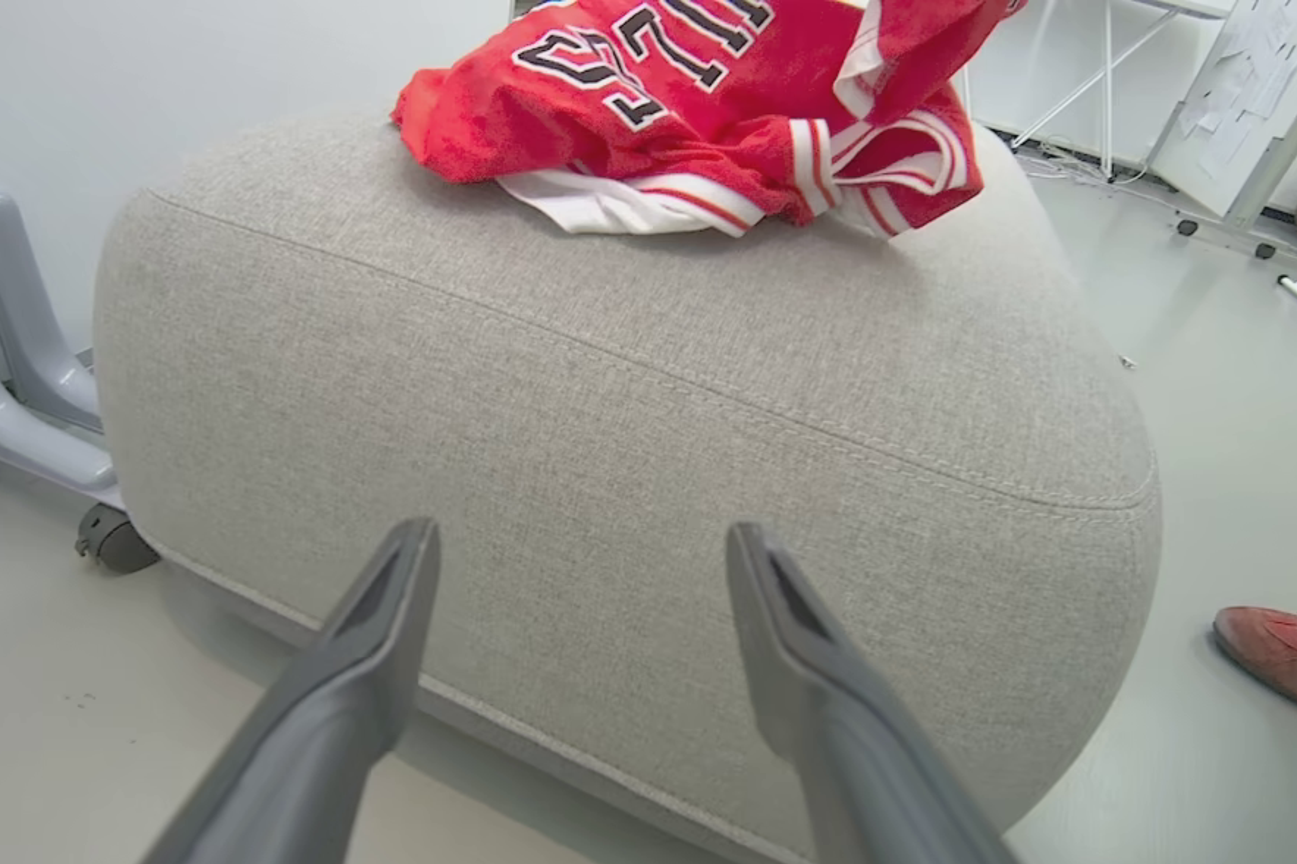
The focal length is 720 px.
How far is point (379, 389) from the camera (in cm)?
31.7
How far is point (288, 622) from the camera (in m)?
0.436
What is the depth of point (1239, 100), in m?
2.376
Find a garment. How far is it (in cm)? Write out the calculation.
Pixel: (666, 115)
Edges: (393, 117), (966, 117)
Span in the image = 966 − 393 = 573 px
True span ≈ 25.7 cm
Depth = focal length × true span ÷ span in the image = 720 × 25.7 ÷ 573 = 32.3 cm
